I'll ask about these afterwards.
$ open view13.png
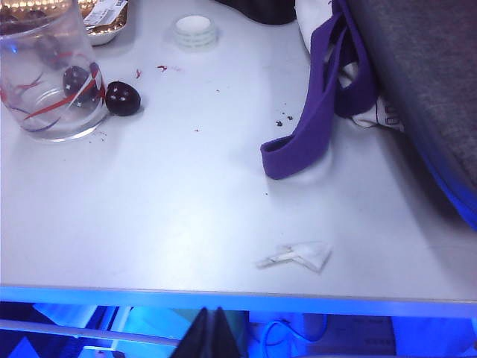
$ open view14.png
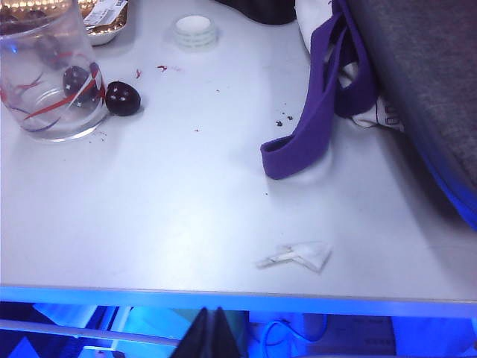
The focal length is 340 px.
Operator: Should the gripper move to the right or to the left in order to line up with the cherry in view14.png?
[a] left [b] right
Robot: a
